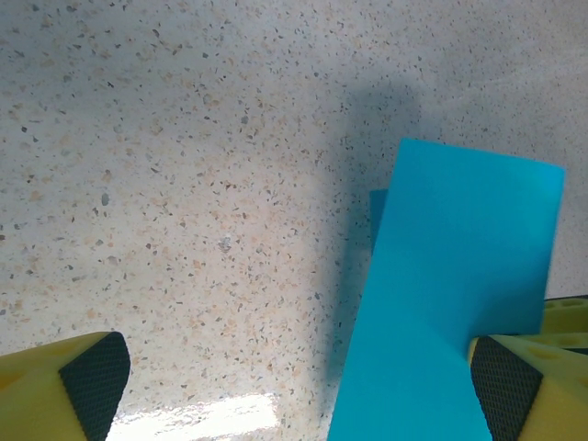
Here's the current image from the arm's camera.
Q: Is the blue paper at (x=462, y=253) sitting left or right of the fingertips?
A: right
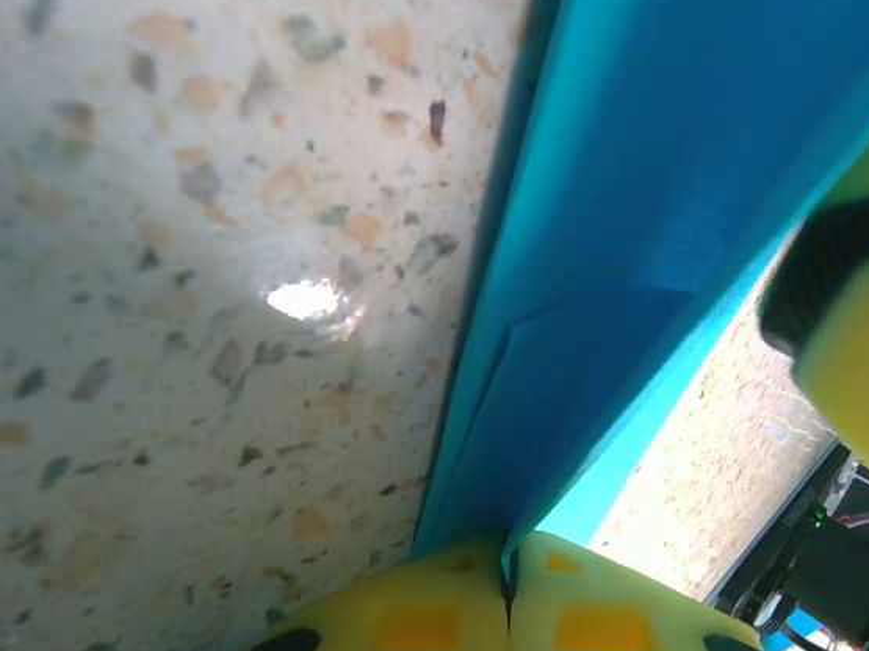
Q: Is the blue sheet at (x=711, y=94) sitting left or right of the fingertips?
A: right
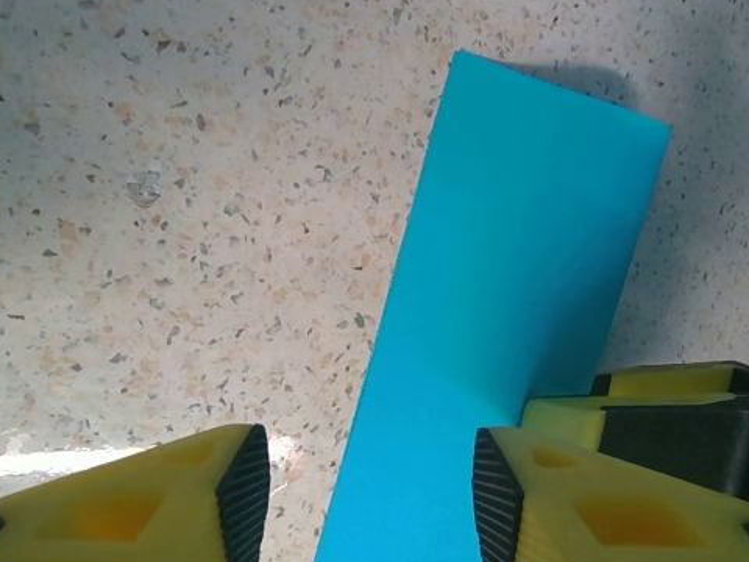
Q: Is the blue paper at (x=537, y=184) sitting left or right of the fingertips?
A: right
